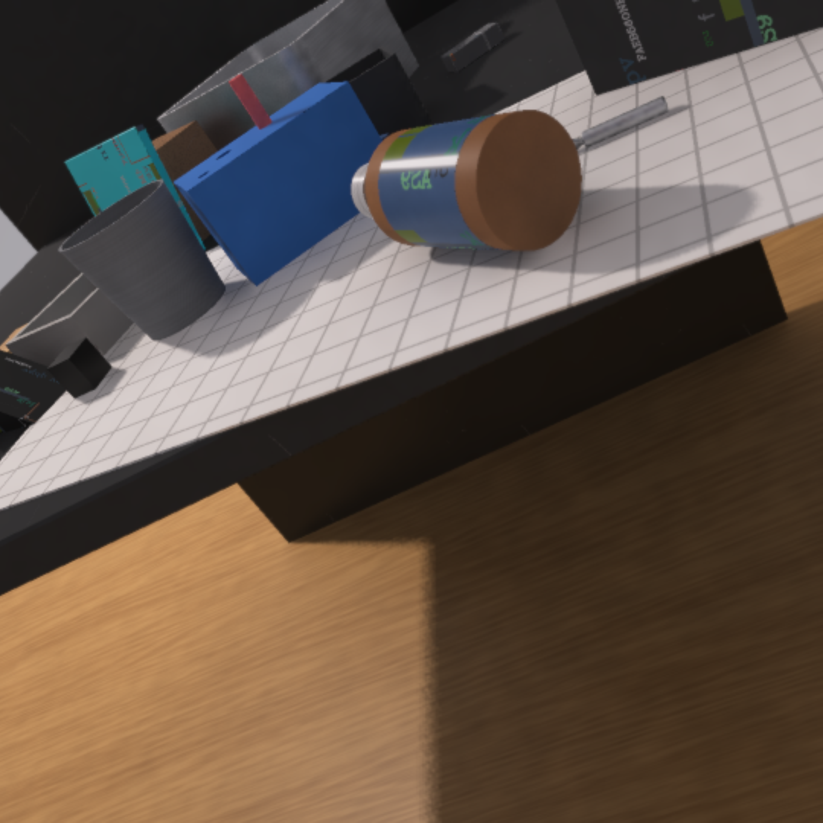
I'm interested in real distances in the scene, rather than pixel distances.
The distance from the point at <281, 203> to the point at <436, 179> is 7.8 in.
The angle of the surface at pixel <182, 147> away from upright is 0 degrees.
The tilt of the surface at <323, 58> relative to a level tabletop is 90 degrees.
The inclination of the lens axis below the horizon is 28 degrees.
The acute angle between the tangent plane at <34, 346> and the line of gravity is 0 degrees.
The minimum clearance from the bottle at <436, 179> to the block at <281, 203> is 3.3 in.
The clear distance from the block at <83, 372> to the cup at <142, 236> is 1.1 in.
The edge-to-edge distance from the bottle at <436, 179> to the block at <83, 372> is 8.5 in.
